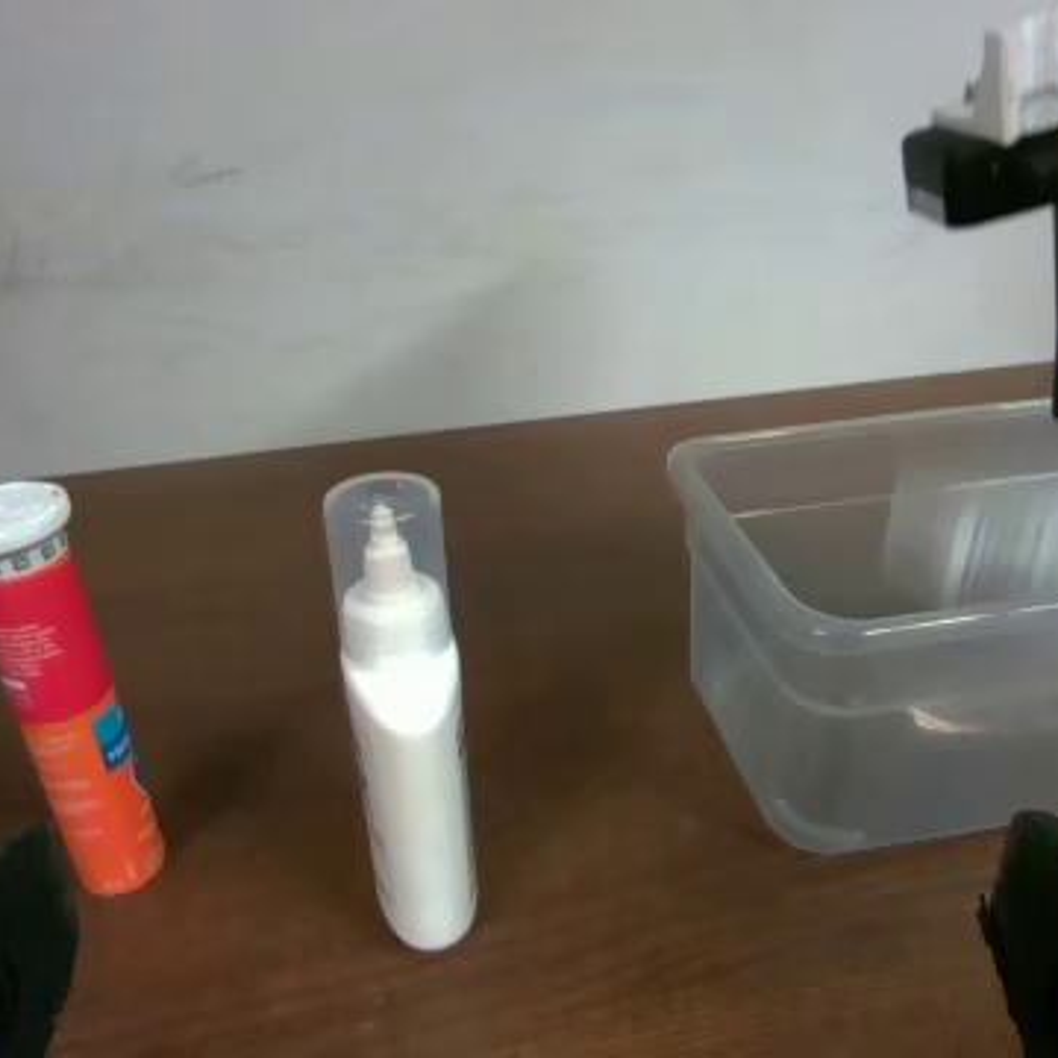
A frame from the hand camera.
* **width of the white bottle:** 2.8 centimeters.
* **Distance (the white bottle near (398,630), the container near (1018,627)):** 17.1 centimeters.
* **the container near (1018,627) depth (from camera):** 26.6 centimeters.
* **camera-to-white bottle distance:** 23.9 centimeters.
